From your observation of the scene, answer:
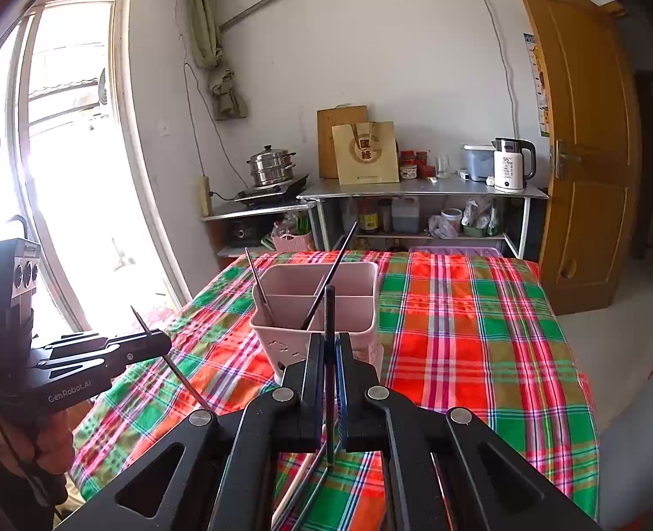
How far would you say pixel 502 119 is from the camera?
1.110 meters

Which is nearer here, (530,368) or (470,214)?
(530,368)

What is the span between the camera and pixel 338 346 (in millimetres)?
108

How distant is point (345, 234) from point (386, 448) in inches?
61.98

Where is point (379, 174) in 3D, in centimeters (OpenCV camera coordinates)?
(26.9, -46.3, 128.4)

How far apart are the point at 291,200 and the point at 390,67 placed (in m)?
0.991

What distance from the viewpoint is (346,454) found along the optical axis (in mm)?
239

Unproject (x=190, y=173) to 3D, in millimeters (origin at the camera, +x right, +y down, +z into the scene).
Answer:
(-793, -545, 1340)

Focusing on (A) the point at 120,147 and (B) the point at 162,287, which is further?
(B) the point at 162,287

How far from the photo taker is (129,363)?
140mm

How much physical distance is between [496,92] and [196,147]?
1.792m

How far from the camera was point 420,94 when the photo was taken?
1.218 metres

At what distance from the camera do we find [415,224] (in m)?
1.461

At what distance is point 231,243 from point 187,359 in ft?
4.365

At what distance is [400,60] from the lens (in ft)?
3.762

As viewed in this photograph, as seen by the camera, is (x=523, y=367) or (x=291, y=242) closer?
(x=523, y=367)

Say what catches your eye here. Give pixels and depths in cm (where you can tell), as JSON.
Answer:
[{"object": "pink divided basket", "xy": [268, 335], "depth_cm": 29.9}, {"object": "black chopstick", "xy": [329, 309]}]

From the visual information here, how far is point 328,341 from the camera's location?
0.115 metres
